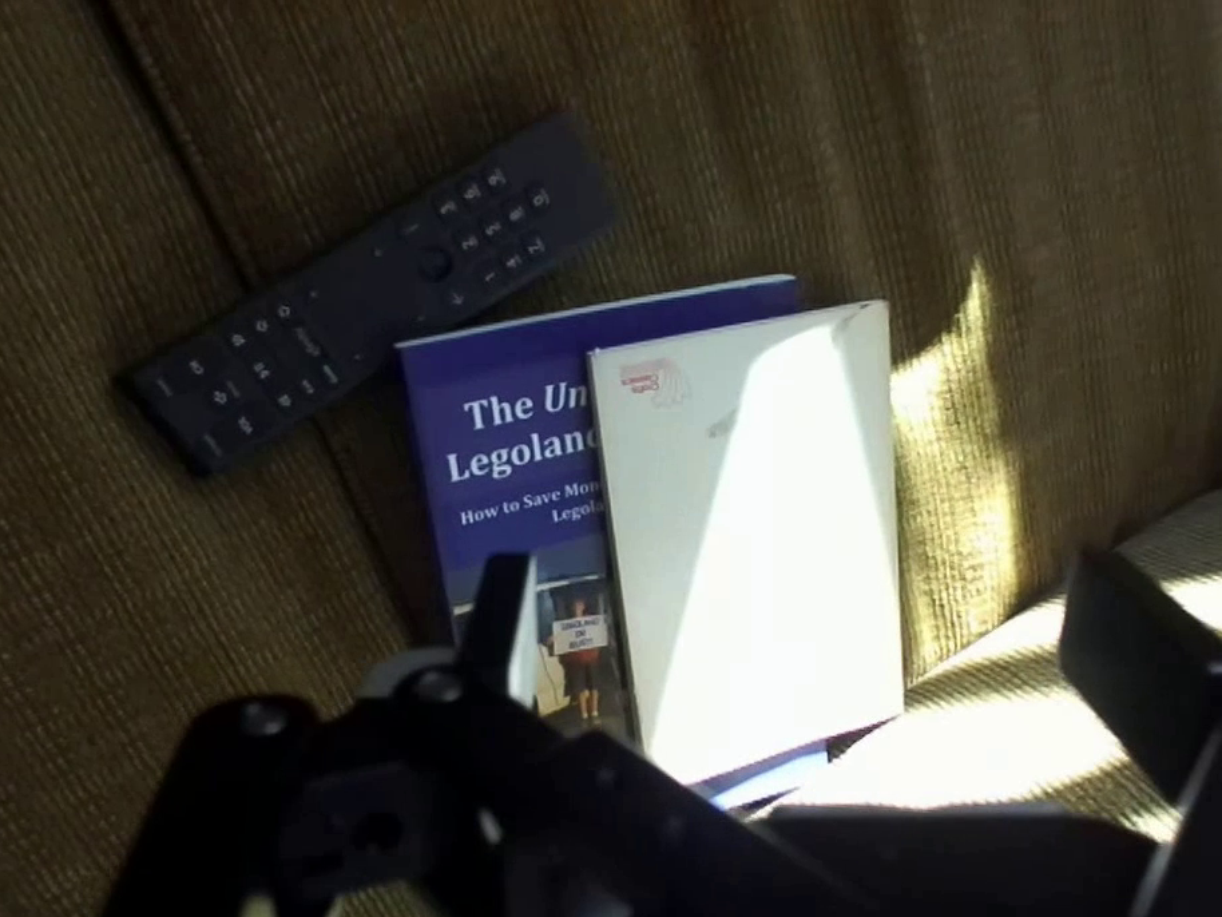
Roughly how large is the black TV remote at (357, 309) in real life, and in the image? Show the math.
Physical span ≈ 17.4 cm
Opposite edges: (161, 429), (595, 166)
Span in pixels = √((595 - 161)² + (429 - 166)²) = 507 px
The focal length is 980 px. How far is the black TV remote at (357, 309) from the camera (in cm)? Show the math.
Distance = focal length × physical span / span in pixels = 980 × 17.4 / 507 = 33.6 cm
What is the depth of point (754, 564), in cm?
40.0
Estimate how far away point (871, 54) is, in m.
0.371
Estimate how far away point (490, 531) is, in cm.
36.7
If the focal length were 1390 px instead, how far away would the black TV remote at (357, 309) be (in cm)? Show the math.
Distance = focal length × physical span / span in pixels = 1390 × 17.4 / 507 = 47.7 cm
